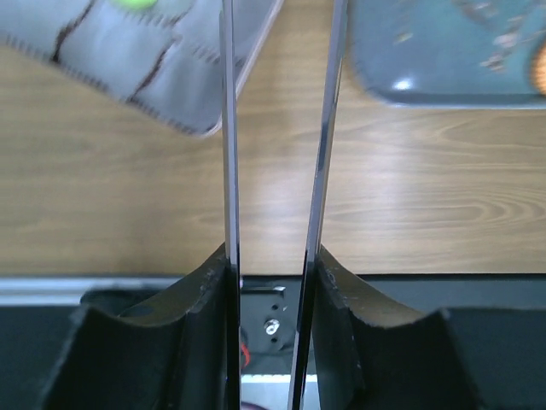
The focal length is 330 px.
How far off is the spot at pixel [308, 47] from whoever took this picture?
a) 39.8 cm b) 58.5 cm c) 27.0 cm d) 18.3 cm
c
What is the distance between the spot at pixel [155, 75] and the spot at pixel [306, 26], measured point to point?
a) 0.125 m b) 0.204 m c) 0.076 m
a
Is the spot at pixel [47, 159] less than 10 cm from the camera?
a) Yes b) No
b
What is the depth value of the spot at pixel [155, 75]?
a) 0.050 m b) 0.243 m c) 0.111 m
b
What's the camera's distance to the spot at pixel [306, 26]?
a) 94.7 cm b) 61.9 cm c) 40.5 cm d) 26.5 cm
d
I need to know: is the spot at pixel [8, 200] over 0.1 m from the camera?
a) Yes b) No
a
